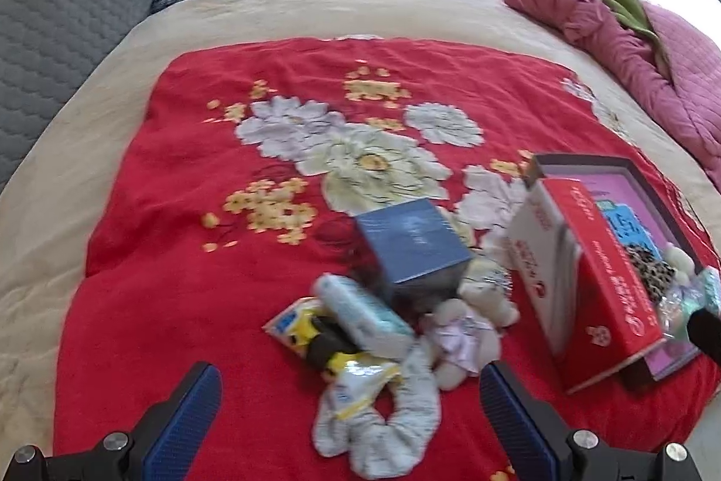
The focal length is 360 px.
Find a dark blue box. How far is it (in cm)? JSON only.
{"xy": [413, 259], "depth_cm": 26.7}
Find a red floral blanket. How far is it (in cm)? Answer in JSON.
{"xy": [250, 159], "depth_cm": 41.2}
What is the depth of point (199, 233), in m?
0.33
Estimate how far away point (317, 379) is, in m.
0.27
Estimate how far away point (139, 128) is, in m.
0.43
